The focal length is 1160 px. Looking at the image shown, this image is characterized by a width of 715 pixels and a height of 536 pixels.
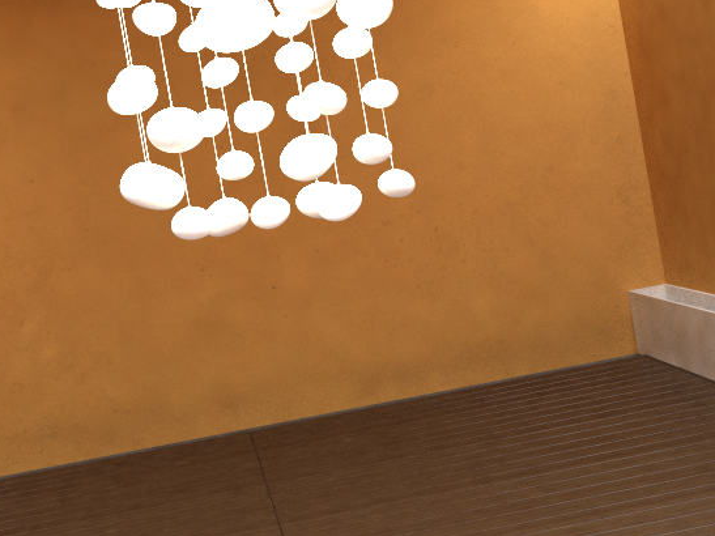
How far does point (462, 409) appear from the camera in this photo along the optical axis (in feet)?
22.2

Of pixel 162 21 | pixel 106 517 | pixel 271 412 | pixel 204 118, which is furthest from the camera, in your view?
pixel 271 412

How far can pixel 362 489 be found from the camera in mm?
5549

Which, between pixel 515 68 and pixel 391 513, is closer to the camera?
pixel 391 513

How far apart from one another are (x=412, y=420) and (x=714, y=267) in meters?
1.93

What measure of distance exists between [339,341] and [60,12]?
2.63 metres

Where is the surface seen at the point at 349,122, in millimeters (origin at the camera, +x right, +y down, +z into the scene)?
(-48, -899, 7127)

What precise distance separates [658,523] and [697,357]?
2.30 metres

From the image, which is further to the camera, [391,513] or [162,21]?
[391,513]

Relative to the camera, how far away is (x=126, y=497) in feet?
19.8

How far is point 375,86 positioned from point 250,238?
15.5ft

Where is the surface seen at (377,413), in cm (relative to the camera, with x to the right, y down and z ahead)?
(11, 86, 699)

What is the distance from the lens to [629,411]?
619 centimetres

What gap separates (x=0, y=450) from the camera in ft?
22.8

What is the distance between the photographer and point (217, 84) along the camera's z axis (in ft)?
7.71

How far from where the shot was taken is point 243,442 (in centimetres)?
680

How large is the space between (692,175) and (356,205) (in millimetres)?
5179

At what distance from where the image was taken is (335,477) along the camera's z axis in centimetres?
581

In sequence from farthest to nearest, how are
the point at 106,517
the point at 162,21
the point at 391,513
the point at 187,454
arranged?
the point at 187,454 > the point at 106,517 > the point at 391,513 > the point at 162,21

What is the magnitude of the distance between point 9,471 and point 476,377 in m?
2.92

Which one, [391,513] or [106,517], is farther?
[106,517]

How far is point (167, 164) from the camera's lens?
6.97 meters

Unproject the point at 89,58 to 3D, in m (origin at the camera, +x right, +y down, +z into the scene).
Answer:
(-1.62, -1.26, 6.84)
